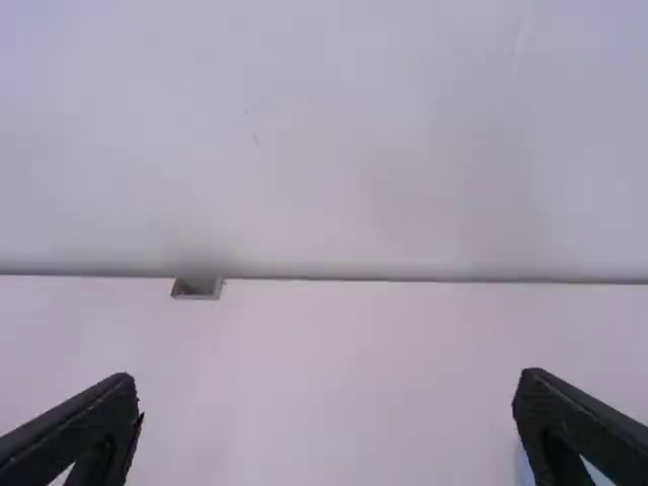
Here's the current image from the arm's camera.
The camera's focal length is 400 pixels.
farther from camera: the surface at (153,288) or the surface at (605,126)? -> The surface at (153,288)
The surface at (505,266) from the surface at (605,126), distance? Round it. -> Around 20 cm
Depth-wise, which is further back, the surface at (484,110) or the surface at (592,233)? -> The surface at (592,233)
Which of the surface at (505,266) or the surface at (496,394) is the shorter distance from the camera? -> The surface at (496,394)
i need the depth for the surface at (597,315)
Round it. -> Around 44 cm
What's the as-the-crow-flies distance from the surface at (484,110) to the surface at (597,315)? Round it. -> Around 28 cm
